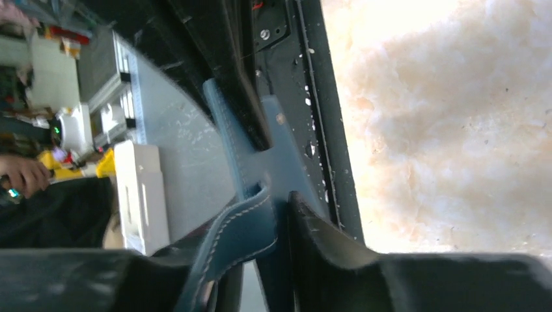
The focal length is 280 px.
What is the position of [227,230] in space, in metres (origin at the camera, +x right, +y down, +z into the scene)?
(-0.015, 0.023, 0.088)

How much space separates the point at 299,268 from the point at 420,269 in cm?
7.2

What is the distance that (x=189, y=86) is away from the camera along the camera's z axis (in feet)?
0.322

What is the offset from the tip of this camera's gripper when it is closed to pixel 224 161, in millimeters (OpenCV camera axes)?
(-84, -14, 334)

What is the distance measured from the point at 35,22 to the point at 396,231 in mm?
4060

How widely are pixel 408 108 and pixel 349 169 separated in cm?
9.5

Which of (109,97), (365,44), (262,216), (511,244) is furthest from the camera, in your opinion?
(109,97)

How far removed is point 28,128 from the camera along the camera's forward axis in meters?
0.782

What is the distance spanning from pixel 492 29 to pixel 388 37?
91mm

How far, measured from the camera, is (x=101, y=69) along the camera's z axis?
10.111ft

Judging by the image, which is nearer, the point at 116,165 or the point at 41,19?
the point at 116,165

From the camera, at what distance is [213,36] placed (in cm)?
8.8

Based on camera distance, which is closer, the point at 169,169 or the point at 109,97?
the point at 169,169

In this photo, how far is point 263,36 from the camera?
0.406m

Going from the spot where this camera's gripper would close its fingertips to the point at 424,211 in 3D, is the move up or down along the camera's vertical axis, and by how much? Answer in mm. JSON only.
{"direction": "down", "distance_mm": 34}

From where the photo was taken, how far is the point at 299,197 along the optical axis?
0.131 metres

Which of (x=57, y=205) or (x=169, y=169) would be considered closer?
(x=169, y=169)

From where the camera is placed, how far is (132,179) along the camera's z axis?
585mm

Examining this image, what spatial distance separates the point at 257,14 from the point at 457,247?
38.9cm

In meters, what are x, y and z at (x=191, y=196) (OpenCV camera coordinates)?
(-0.166, 0.076, 0.553)

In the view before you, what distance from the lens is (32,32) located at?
14.626ft

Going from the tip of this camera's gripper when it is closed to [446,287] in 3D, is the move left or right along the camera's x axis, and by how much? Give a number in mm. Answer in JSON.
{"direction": "right", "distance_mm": 23}

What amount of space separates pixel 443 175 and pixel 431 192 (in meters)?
0.021

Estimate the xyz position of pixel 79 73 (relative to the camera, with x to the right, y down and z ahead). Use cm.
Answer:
(-255.8, -109.7, 362.1)

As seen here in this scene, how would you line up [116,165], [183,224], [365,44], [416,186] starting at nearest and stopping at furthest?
1. [416,186]
2. [365,44]
3. [183,224]
4. [116,165]

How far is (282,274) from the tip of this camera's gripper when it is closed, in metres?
0.046

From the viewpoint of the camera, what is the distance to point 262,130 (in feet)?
0.383
